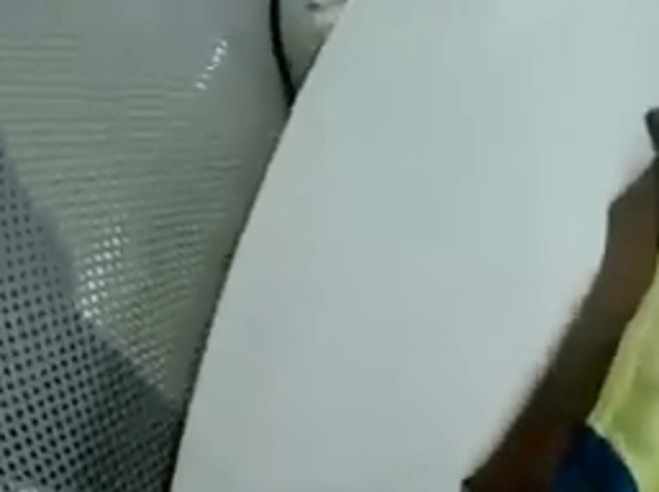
**Question:** Say the depth of pixel (488,377).
**Answer:** Looks like 0.146 meters.

**Question:** quick q: pixel (303,29) farther from cam than pixel (385,467)? Reply YES or NO.
**Answer:** YES

**Question:** Of pixel (321,401) and pixel (591,408), which is a longer way from the camera?
**Answer:** Pixel (321,401) is deeper.

